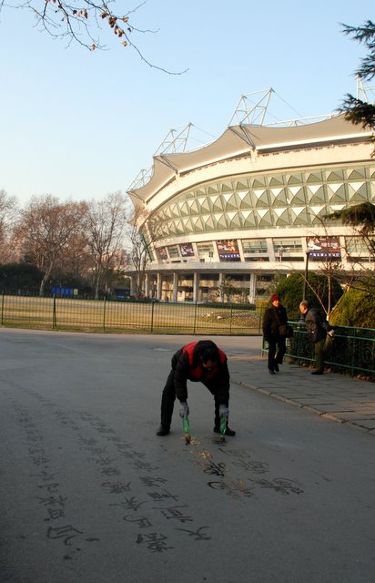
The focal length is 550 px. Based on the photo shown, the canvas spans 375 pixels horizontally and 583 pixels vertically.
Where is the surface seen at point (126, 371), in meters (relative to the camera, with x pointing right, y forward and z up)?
(-1.37, 12.30, -1.77)

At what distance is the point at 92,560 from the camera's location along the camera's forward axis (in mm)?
3332

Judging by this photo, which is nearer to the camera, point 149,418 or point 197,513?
point 197,513

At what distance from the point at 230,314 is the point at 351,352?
718 inches

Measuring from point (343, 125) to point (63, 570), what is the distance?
6703 cm

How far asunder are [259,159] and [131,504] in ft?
239

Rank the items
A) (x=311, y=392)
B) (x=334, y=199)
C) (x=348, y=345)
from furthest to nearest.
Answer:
(x=334, y=199), (x=348, y=345), (x=311, y=392)

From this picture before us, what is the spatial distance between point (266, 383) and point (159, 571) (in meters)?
8.20

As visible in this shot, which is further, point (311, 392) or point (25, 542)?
point (311, 392)

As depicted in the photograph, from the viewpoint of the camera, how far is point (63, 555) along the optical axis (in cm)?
339

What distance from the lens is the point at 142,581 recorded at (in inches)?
122

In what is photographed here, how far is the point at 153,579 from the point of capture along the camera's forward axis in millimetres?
3117

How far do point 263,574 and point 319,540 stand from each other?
67 centimetres

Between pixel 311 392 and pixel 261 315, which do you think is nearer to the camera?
pixel 311 392

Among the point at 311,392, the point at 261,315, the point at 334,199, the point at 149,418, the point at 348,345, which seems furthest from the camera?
the point at 334,199

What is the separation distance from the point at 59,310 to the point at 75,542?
24114 mm

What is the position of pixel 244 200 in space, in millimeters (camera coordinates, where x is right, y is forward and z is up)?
(8104, 78750, 12902)

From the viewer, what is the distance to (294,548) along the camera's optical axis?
3568 mm

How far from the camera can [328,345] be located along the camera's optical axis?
1273 cm

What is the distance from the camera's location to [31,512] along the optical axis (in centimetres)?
403

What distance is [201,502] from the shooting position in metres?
4.33

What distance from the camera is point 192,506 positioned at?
4219 millimetres

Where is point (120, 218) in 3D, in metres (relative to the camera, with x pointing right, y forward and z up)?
(-8.97, 74.12, 9.83)
